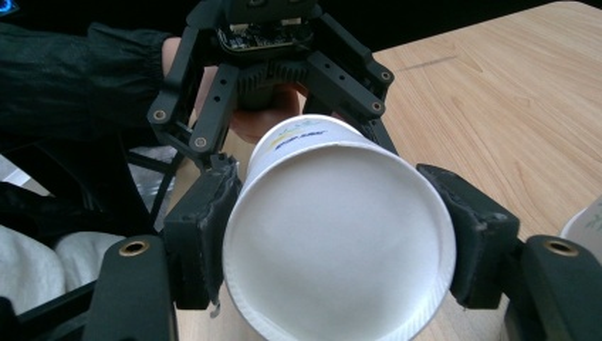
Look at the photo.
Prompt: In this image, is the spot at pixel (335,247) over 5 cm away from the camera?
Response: Yes.

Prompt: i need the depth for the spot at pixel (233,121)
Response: Approx. 19.7 cm.

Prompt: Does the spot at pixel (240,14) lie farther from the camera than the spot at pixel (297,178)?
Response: Yes.

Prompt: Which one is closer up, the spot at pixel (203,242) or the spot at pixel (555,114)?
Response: The spot at pixel (203,242).

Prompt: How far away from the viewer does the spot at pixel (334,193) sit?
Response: Approx. 7.4 cm.

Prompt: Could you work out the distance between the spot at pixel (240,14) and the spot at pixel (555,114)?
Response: Approx. 32.5 cm.

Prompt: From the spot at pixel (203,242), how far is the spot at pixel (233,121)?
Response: Approx. 14.1 cm.

